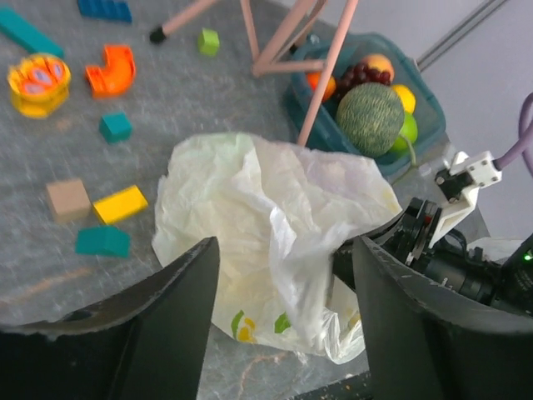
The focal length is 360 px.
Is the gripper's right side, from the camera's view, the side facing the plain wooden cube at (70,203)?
no
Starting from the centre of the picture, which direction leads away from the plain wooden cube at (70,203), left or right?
right
